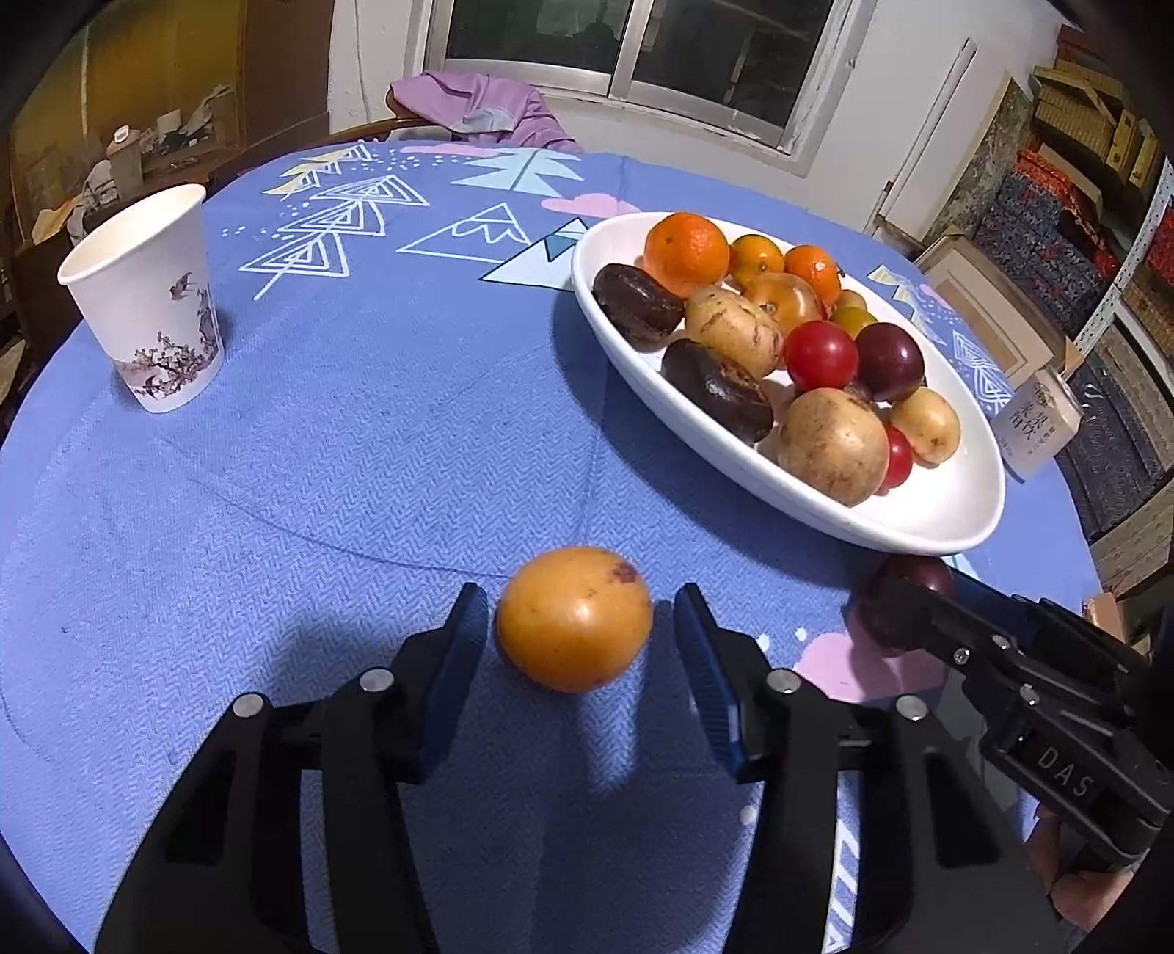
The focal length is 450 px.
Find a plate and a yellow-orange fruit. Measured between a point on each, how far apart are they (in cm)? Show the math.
Plate: pixel (808, 507), depth ≈ 12.1 cm
Yellow-orange fruit: pixel (574, 618), depth ≈ 10.1 cm
Gap in the image plane ≈ 7.3 cm
Depth gap = 12.1 - 10.1 = 2.0 cm
Straight-line distance = √(gap in the image plane² + depth gap²) = √(7.3² + 2.0²) = 7.6 cm
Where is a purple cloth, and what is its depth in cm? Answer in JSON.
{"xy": [478, 107], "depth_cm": 67.4}
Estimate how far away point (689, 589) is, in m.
0.111
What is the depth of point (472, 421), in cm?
16.3
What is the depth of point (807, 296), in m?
0.181
